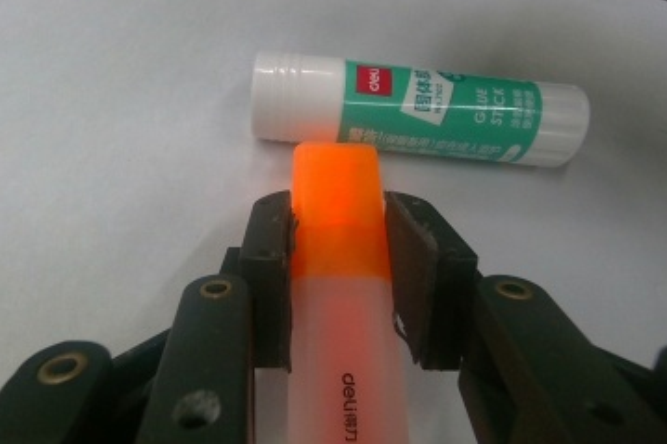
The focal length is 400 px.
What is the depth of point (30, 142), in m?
0.13
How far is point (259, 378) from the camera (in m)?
0.09
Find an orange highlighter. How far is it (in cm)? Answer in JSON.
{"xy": [348, 396], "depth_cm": 7.3}
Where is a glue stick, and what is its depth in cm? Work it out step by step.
Pixel: (411, 110)
Edges: (253, 94), (586, 126)
Size in pixels = √((586 − 253)² + (126 − 94)²) = 335 px
Real size ≈ 9.7 cm
Depth = focal length × real size ÷ size in pixels = 400 × 9.7 ÷ 335 = 11.6 cm
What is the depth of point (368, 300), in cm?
8.3
